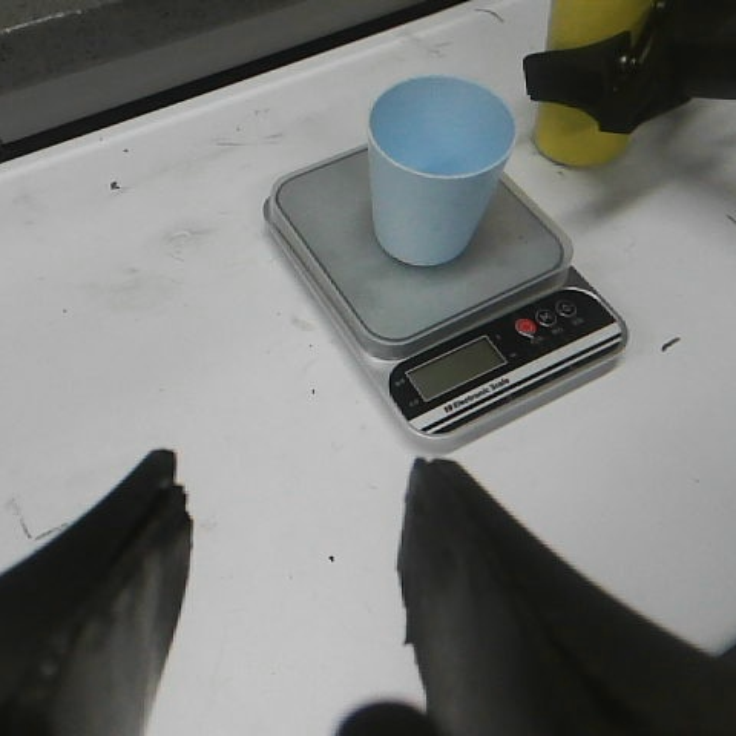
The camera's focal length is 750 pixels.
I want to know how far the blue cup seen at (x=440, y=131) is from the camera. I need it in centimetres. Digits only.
41.8

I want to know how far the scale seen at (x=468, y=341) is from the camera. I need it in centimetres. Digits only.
42.4

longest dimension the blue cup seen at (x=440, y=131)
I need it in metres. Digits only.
0.100

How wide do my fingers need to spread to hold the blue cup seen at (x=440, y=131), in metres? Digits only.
0.066

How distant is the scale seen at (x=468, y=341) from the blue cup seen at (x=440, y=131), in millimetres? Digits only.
118

